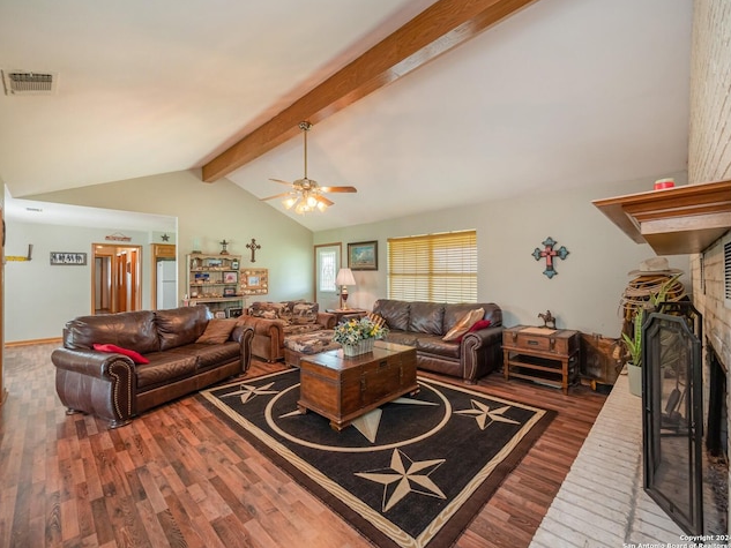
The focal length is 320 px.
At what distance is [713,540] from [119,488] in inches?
119

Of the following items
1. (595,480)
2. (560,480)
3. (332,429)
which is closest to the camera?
(595,480)

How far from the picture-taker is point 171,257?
25.2ft

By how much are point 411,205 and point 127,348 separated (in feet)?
14.3

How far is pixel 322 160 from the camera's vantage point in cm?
484

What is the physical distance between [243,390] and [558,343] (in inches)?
143

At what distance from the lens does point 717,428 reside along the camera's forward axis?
1.72m

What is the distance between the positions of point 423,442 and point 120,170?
17.4 feet

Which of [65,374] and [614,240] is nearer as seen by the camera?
[65,374]

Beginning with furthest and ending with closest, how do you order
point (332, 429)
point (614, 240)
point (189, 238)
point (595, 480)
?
point (189, 238) → point (614, 240) → point (332, 429) → point (595, 480)

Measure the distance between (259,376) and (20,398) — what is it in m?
2.52

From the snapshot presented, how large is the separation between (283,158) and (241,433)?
13.1 feet

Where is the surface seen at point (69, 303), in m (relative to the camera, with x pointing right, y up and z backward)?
(-6.06, -0.61, -6.64)

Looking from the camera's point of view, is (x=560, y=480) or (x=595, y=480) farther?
(x=560, y=480)

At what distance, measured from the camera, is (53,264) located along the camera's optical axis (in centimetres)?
646

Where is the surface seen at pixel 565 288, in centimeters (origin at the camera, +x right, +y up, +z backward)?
(258, -19, -419)

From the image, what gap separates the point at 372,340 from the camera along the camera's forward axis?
3.41 metres

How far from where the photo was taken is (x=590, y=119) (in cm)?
297

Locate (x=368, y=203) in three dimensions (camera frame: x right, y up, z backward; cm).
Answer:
(6, 124, -573)

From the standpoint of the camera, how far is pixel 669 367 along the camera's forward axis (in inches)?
57.5

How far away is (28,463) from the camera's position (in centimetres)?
237

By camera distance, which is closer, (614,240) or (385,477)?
(385,477)

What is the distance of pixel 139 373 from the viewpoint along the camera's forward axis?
10.2 feet
